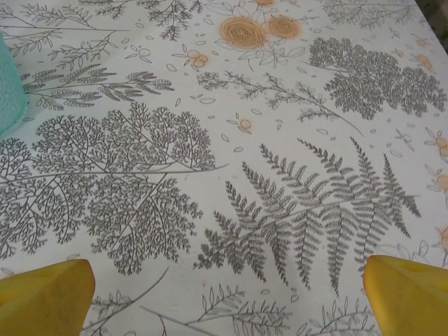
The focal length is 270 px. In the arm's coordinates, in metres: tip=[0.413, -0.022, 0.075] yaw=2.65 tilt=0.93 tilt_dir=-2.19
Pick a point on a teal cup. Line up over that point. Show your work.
Teal cup: pixel (12, 97)
Going straight down, the gripper lands at: (209, 285)
Offset right in the image ≈ -0.111 m
Offset up in the image ≈ 0.091 m
Image right, in the arm's axes = (cos(yaw), sin(yaw)) = (cos(2.65), sin(2.65)) = (-0.882, 0.472)
Image up, in the arm's axes = (-sin(yaw), cos(yaw)) = (-0.472, -0.882)
Move = offset right * image right + offset up * image up = -0.111 * (-0.882, 0.472) + 0.091 * (-0.472, -0.882) = (0.055, -0.133) m
Goal = tip + move = (0.413, -0.022) + (0.055, -0.133) = (0.468, -0.155) m
Distance to move = sqrt(0.055^2 + (-0.133)^2) = 0.144 m
Lined up before the move (within 0.02 m)? 0.144 >= 0.02, so no
